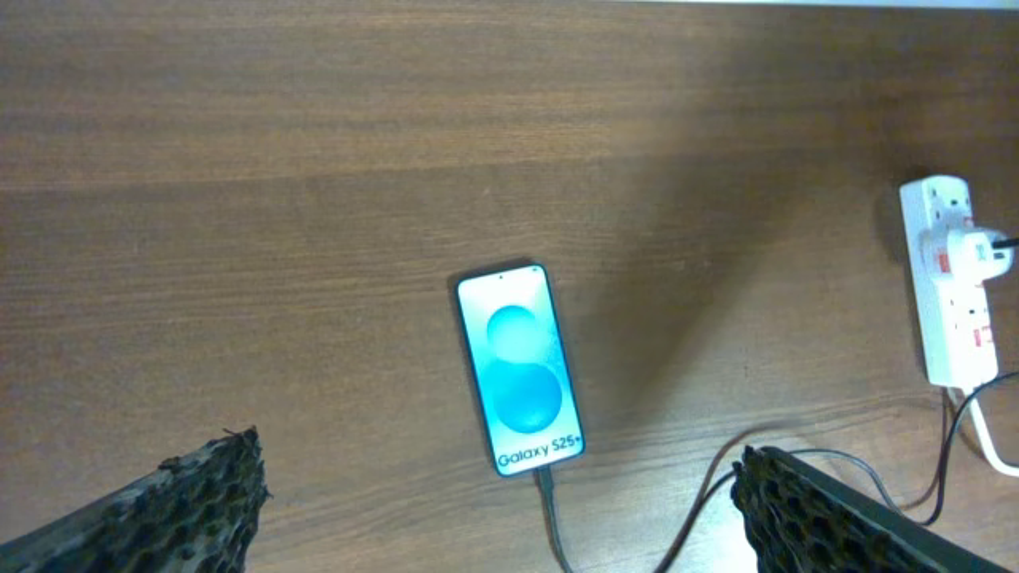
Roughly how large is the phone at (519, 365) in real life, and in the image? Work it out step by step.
Physical size ≈ 15.8 cm
Edge pixels: (498, 271), (542, 465)
Size in pixels = √((542 - 498)² + (465 - 271)²) = 199 px
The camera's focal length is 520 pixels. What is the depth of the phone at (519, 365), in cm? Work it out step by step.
Distance from the camera = focal length × physical size / size in pixels = 520 × 15.8 / 199 = 41.3 cm
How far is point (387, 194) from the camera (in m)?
0.410
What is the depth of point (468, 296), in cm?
40.8
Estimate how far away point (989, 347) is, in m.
0.506
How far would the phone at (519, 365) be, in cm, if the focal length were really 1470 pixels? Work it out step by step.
Distance from the camera = focal length × physical size / size in pixels = 1470 × 15.8 / 199 = 116.7 cm
